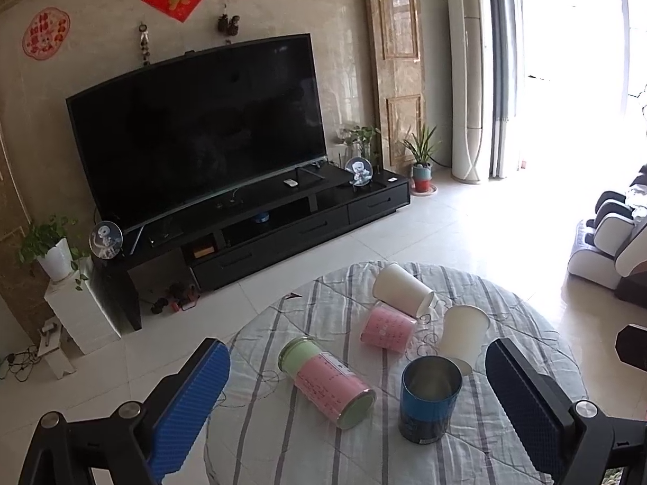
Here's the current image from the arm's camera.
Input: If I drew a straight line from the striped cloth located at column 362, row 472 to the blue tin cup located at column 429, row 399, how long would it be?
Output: About 5.0 inches.
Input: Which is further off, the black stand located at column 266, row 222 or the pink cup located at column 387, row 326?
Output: The black stand.
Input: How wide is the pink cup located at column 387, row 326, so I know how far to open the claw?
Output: About 2.8 inches.
